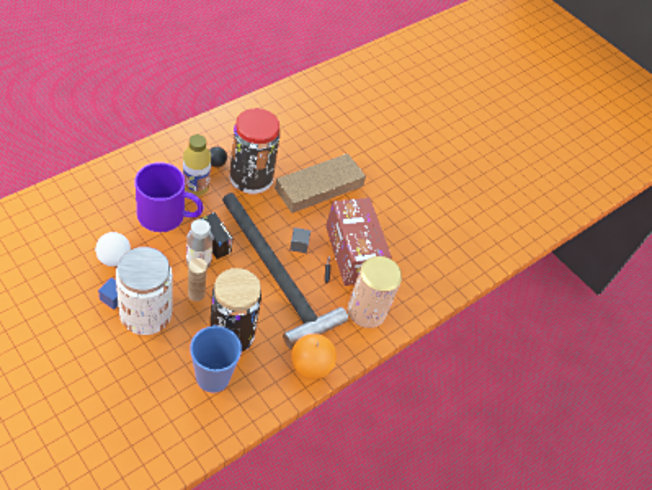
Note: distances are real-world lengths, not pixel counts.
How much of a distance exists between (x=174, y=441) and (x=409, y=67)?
3.204 feet

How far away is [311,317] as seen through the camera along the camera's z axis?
126.6 cm

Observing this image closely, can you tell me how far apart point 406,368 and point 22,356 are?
1.095 meters

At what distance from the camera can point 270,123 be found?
4.394ft

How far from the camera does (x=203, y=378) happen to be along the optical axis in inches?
44.93

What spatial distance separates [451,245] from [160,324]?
1.803ft

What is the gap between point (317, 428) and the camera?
6.180 ft

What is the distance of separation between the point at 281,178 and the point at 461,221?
346mm

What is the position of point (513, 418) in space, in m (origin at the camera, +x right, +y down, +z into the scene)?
(0.469, 0.435, 1.987)

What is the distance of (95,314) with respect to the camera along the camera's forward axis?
48.54 inches

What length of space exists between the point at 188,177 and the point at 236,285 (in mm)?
314

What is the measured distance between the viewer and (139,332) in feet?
3.981

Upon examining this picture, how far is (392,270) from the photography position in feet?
4.028

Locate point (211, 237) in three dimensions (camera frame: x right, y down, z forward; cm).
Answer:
(-18.8, -1.2, 126.9)

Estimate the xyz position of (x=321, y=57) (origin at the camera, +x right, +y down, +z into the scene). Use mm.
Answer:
(-18, -646, 2685)

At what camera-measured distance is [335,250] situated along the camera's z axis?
136.9 cm

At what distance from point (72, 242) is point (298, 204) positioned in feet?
1.319

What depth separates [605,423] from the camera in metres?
2.022
